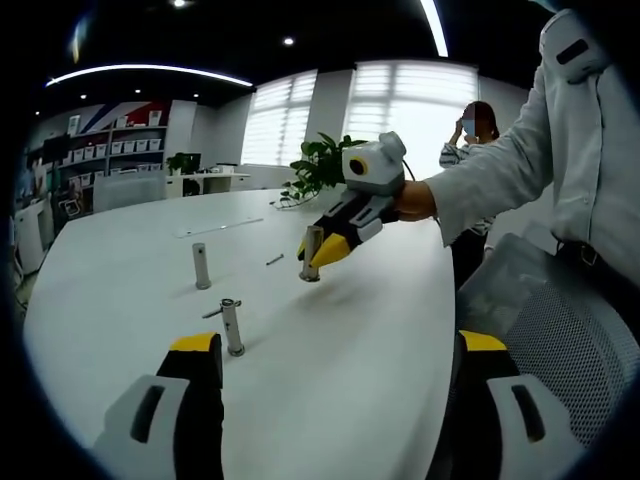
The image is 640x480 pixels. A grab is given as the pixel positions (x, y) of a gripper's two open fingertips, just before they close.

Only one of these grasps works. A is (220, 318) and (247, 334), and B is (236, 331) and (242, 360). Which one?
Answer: A

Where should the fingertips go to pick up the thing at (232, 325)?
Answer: [[192, 329], [254, 327]]

